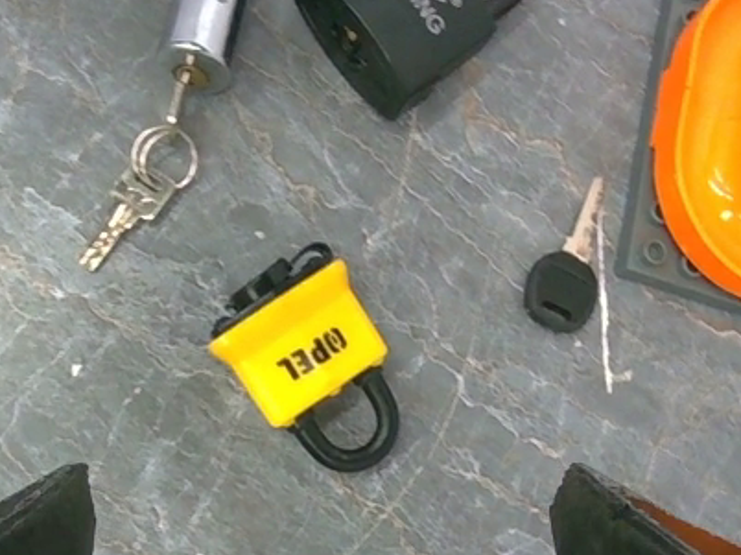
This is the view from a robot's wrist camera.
Is the yellow OPEL padlock at (294, 336) narrow enough to fit between gripper fingers that open to 86 mm? Return JSON.
=> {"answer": true}
The thin silver key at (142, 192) stays put; if you carried the black padlock at (397, 13) there, would you move it right or left across the image? Return JSON.
=> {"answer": "left"}
To get to the yellow OPEL padlock at (294, 336), must the thin silver key move right or left in the picture? Return JSON.
=> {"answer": "right"}
From what you can see on screen, is the thin silver key up or down from the yellow OPEL padlock at (294, 336)? Return JSON.
=> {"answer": "up"}
With the black padlock at (397, 13) as the fixed target, is the yellow OPEL padlock at (294, 336) moved down or up in the image? Return JSON.
=> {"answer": "up"}
